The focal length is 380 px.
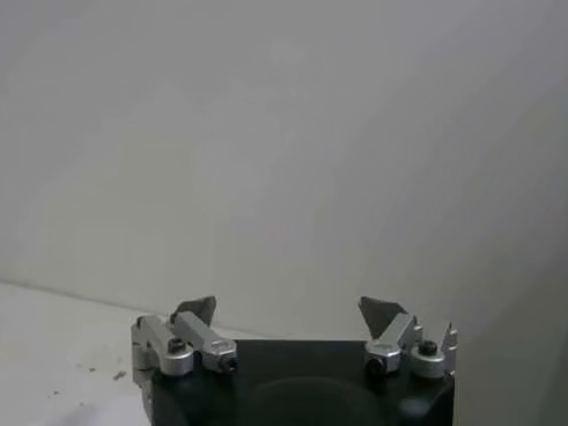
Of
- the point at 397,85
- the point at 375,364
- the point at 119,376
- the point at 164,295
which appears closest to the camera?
the point at 375,364

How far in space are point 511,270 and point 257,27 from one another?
442 mm

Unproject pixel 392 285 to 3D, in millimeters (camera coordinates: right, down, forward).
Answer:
(142, 95, 500)

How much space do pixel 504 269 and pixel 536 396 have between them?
0.591ft

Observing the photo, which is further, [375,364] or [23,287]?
[23,287]

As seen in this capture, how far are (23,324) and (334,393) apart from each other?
44.9cm

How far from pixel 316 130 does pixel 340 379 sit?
1.234 ft

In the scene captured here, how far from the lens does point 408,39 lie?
0.457 m

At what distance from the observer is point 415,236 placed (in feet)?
1.605

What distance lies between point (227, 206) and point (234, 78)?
0.164 metres

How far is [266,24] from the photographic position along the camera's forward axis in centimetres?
46.5

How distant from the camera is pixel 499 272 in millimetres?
489

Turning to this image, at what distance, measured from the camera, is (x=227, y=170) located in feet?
1.621

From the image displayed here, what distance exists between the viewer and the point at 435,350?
5.94 inches

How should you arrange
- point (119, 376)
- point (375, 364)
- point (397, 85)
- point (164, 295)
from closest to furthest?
1. point (375, 364)
2. point (119, 376)
3. point (397, 85)
4. point (164, 295)

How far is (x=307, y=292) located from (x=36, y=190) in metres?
0.400

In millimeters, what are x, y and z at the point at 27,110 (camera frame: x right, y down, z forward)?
(-352, -140, 503)

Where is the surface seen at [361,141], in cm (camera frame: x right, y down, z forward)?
(9.6, -8.9, 47.7)

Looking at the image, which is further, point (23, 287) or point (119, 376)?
point (23, 287)

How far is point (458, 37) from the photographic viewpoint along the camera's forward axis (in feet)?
1.489

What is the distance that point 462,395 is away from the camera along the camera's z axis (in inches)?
20.21

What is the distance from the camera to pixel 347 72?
0.467 meters
